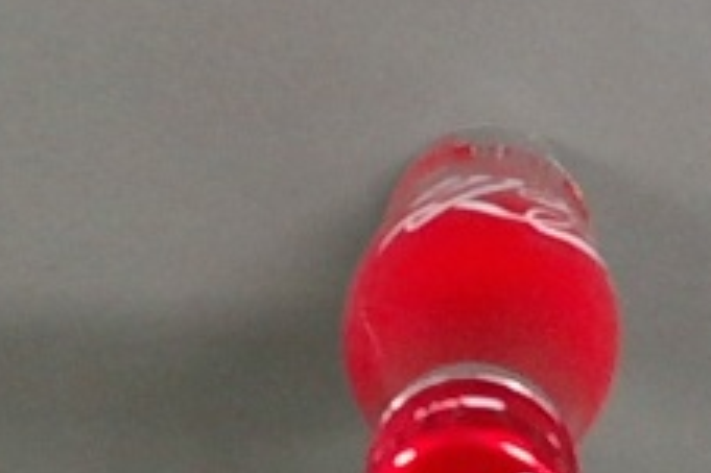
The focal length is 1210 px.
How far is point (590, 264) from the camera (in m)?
0.239
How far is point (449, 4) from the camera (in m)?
0.323
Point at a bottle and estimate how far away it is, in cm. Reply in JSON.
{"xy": [458, 346], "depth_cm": 20.2}
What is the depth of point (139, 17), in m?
0.326
